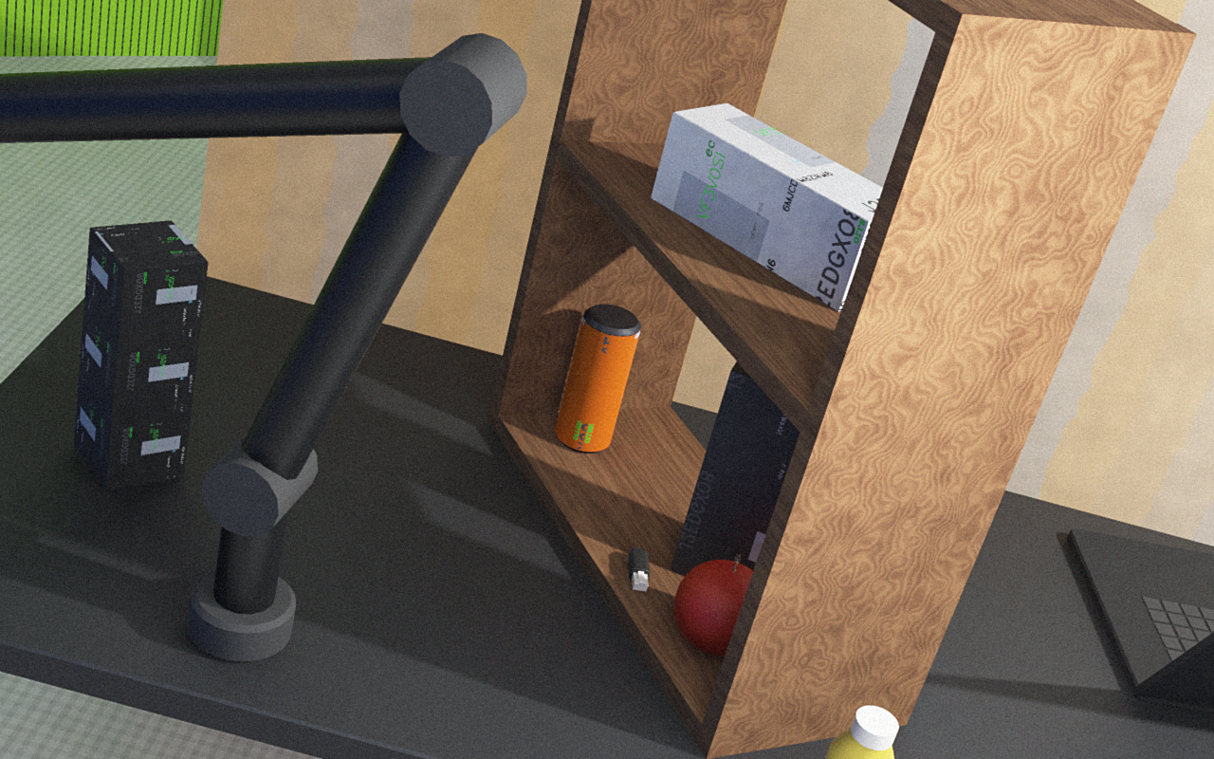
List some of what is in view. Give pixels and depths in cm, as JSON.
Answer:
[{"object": "box", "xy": [767, 197], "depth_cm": 123.8}]

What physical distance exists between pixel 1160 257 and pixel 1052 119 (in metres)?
0.859

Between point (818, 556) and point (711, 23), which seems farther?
point (711, 23)

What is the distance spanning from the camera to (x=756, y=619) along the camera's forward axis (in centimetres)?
114.4

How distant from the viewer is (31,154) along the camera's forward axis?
351.5cm

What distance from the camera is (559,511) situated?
1417mm

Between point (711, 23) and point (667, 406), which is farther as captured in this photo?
point (667, 406)

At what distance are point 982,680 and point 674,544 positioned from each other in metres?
0.284

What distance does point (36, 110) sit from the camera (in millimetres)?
1034

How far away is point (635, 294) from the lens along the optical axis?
1514 mm

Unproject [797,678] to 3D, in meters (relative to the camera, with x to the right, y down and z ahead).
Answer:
(0.141, 0.222, 1.203)

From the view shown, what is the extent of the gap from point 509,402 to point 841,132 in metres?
0.518

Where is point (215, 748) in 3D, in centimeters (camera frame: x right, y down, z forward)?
(-52.0, 49.0, 215.7)

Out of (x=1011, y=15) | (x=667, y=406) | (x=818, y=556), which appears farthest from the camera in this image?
(x=667, y=406)

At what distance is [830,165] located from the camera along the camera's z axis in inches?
49.60

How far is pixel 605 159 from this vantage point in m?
1.371

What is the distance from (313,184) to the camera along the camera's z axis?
74.30 inches

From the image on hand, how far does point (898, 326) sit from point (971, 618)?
49.1 centimetres
